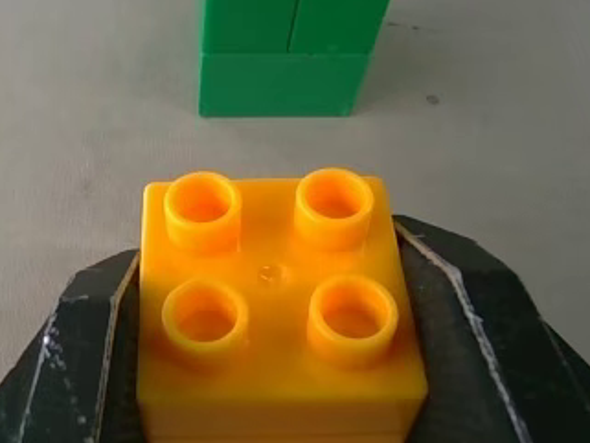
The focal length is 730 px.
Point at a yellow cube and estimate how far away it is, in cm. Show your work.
Location: (276, 342)
Opposite edges: (140, 340), (416, 340)
Apparent span = 416 - 140 = 276 px
True span ≈ 3.1 cm
Depth = focal length * true span / apparent span = 730 * 3.1 / 276 = 8.2 cm
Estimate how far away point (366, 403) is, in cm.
7.8
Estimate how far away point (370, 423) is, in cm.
8.3
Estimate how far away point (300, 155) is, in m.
0.12
